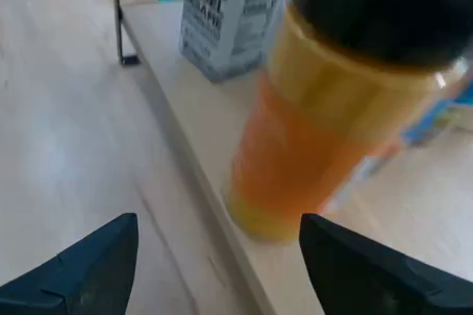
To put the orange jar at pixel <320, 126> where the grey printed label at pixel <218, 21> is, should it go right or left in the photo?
left
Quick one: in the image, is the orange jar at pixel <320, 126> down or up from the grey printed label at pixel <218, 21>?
down
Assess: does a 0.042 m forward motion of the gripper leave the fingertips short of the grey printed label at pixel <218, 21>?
yes
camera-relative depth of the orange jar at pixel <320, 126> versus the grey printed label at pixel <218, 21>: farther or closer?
closer
